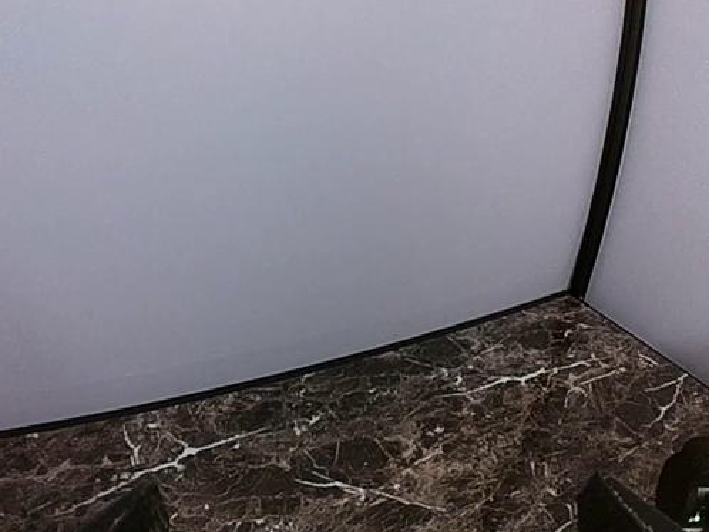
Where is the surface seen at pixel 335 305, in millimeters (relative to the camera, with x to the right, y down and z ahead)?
(-27, 56, 696)

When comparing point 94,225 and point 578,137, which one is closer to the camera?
point 94,225

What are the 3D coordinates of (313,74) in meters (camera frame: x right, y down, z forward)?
(-0.048, -0.221, 0.534)

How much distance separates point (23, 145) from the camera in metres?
0.42

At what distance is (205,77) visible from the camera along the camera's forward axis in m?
0.48

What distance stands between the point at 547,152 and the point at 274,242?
1.584 feet

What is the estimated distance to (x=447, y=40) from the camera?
59.1 cm

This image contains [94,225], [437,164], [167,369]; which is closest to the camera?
[94,225]

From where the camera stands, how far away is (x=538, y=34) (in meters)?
0.65

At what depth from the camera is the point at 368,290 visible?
711 millimetres

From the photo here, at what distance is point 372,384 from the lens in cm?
66.6

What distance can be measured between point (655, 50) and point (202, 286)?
843 mm

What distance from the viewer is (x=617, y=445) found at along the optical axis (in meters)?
0.55

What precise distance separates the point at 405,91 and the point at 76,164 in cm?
40.5

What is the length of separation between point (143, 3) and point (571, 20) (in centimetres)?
63.5

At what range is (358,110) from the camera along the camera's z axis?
0.58m

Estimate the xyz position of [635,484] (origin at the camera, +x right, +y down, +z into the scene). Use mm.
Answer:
(346, 273, 495)

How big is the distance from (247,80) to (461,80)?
29.9 cm

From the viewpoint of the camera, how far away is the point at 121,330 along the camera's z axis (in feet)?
1.83

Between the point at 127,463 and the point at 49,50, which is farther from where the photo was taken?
the point at 127,463

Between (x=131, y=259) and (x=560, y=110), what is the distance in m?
0.69

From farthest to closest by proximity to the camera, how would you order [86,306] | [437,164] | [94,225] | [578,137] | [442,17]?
1. [578,137]
2. [437,164]
3. [442,17]
4. [86,306]
5. [94,225]
